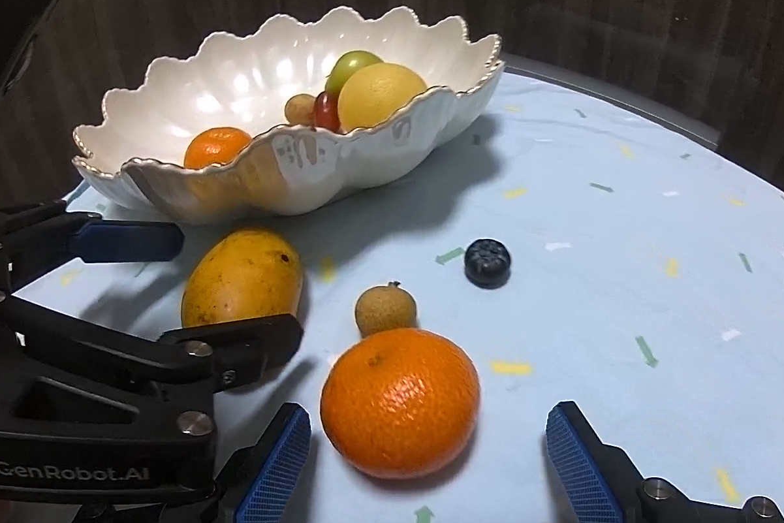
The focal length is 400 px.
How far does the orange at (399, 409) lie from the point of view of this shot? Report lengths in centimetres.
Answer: 9.9 centimetres
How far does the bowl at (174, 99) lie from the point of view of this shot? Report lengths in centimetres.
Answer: 25.3 centimetres
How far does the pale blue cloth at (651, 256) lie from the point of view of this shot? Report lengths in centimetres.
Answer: 18.5 centimetres
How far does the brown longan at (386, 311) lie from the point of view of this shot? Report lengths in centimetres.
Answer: 14.4 centimetres
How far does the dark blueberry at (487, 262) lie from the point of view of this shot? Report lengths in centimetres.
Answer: 17.0 centimetres
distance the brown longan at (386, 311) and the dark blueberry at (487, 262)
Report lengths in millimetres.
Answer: 52 millimetres
